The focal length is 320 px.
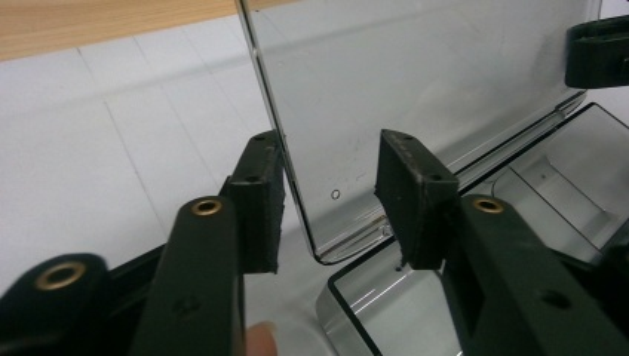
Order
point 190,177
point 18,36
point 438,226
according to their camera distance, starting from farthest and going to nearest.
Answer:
point 18,36 > point 190,177 > point 438,226

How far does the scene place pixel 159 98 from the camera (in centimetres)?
18.3

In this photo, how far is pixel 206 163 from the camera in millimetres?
166

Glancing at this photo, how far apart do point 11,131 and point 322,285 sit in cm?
16.9

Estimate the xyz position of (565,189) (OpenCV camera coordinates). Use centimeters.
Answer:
(15.5, 0.7, 19.7)

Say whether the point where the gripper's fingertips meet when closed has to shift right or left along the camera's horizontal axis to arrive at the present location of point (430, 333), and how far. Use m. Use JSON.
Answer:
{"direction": "right", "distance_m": 0.046}

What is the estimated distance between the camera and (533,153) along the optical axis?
20.9cm

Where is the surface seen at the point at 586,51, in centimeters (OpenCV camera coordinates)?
(12.9, -6.0, 15.1)

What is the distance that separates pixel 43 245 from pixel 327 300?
120 mm

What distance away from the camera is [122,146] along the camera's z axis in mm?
163

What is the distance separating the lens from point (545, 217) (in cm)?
18.3

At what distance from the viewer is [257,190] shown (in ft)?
0.24

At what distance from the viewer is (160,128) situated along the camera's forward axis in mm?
172

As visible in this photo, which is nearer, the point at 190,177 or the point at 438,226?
the point at 438,226

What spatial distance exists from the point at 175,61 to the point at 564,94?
0.749ft

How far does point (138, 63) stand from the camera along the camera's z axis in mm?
194

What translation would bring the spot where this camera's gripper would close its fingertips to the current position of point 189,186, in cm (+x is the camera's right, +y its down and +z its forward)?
(-6.6, 0.8, 5.0)

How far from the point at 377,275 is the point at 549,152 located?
155 millimetres

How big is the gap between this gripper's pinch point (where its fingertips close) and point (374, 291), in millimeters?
70

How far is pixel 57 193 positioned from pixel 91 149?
0.087 ft

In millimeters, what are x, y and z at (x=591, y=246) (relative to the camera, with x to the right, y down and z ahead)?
(154, 38, 178)

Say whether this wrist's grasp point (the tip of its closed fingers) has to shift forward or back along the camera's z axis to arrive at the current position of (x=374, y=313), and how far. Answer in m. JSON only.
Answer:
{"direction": "forward", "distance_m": 0.032}

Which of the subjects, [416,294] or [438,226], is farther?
[416,294]

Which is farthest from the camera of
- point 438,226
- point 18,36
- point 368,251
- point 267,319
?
point 18,36

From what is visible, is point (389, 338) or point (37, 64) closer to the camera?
point (389, 338)

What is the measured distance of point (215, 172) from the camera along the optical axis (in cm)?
16.4

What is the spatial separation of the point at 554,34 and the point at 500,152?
0.07 metres
